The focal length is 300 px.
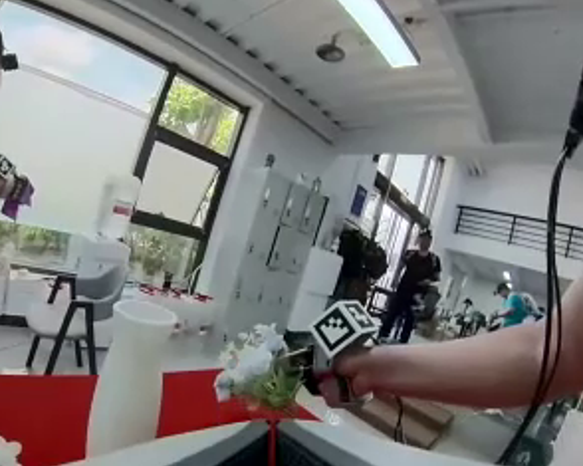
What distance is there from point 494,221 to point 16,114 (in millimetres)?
6573

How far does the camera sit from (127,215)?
2.126 m

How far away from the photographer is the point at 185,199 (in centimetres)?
311.8

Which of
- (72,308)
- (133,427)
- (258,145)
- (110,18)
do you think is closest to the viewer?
(133,427)

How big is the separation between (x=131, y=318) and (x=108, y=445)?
0.565ft

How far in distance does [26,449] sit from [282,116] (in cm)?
349.7

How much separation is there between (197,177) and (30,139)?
5.412ft

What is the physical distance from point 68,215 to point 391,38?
2.863m

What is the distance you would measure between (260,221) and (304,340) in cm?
164.4

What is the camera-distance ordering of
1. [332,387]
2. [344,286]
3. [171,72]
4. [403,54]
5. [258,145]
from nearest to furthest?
[332,387], [403,54], [171,72], [258,145], [344,286]

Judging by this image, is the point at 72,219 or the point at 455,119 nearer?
the point at 72,219

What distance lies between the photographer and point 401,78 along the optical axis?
2561 millimetres

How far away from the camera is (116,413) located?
28.4cm

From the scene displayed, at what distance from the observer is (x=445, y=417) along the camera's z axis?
6.970 ft

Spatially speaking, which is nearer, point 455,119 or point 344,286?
point 455,119

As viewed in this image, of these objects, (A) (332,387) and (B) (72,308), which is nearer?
(A) (332,387)

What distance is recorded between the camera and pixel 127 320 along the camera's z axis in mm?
302

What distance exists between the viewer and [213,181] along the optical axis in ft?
10.778

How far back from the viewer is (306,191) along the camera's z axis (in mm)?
3147

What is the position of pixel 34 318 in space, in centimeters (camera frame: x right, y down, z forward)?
(-136.7, 41.8, 124.5)

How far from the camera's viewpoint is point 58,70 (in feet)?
6.780

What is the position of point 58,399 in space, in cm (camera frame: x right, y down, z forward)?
(-42.1, 28.9, 40.1)

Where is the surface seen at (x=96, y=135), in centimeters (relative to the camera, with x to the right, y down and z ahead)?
(-174.4, -92.5, 240.1)
